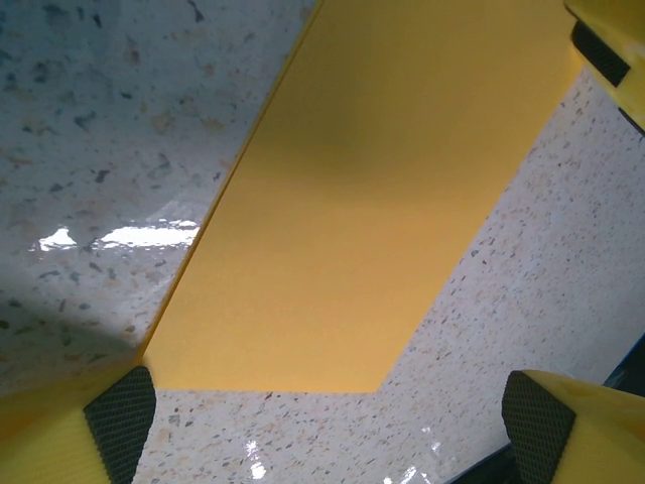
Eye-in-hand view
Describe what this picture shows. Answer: A flat yellow-orange sheet lies on a shiny speckled surface, with yellow and black gripper parts at the edges of the view.
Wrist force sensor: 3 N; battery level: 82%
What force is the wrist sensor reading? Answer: The wrist force sensor reads 3 N.
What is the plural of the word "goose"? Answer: The plural of "goose" is "geese".
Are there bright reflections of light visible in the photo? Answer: Yes, there are.
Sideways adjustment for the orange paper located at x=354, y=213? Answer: Right 0.7 centimeters.
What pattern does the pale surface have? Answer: Small dark and tan speckles
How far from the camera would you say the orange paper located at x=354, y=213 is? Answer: Around 10.7 centimeters.
